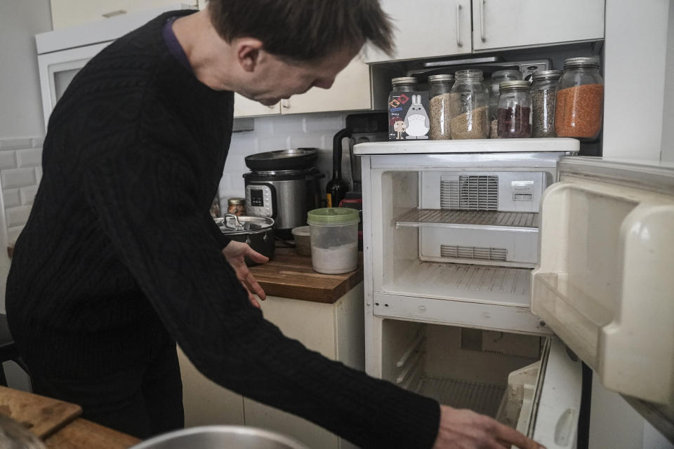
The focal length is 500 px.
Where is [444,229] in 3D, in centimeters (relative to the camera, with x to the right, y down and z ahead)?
(38, 2, 179)

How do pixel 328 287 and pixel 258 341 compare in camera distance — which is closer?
pixel 258 341

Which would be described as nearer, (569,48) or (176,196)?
(176,196)

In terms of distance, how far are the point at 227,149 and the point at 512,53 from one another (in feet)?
4.02

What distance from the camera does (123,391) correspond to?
1001 mm

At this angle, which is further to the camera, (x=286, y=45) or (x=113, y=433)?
(x=113, y=433)

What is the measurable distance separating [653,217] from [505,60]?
4.42 feet

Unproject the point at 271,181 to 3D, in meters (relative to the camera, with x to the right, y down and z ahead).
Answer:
(-0.26, -0.17, 2.03)

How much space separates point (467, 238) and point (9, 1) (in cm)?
227

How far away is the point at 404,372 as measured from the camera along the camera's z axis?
185cm

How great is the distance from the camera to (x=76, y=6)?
7.64ft

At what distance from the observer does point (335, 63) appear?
2.31ft

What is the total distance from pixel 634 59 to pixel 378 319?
3.37 ft

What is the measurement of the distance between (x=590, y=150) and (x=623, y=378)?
4.09ft

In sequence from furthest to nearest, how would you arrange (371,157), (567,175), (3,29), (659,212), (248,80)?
(3,29) > (371,157) > (567,175) > (248,80) > (659,212)

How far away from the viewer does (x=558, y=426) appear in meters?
0.80

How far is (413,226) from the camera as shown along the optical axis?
1.64 metres

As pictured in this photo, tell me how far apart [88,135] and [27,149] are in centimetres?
209

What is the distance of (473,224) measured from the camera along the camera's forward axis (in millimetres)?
1492

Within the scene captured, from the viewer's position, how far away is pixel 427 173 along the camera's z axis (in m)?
1.77

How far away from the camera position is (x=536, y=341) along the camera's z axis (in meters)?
1.86

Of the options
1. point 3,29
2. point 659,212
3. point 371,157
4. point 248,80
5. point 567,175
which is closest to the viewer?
point 659,212

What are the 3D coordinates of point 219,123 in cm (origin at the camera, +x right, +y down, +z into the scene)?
(-21, -18, 89)
